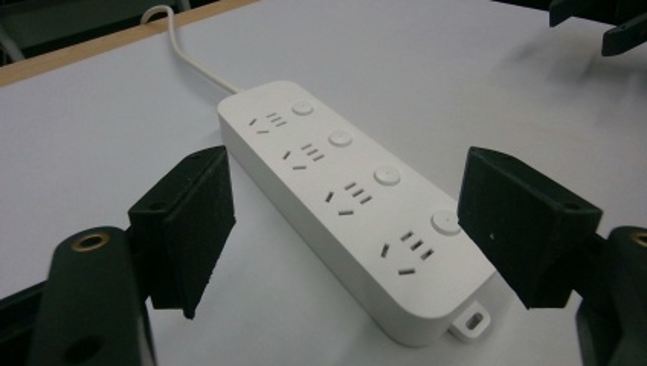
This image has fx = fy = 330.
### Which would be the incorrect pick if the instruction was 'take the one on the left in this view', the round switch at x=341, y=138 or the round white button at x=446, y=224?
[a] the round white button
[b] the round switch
a

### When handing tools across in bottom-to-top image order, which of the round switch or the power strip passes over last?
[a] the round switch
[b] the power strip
a

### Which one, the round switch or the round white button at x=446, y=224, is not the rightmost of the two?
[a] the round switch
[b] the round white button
a

